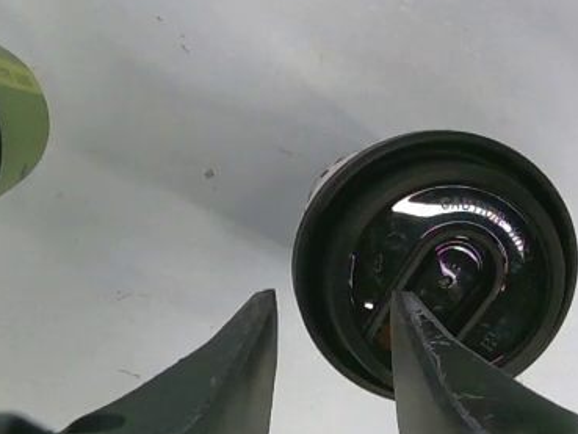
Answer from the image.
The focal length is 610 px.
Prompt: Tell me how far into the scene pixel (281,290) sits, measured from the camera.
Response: Somewhere near 303 mm.

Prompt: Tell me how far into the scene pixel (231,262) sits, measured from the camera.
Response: Somewhere near 298 mm.

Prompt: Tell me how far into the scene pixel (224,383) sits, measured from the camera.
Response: Somewhere near 94 mm.

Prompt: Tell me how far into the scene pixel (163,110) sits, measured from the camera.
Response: Somewhere near 284 mm.

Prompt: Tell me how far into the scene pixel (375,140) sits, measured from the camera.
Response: Somewhere near 294 mm.

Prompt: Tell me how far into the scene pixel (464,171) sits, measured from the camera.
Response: Somewhere near 163 mm.

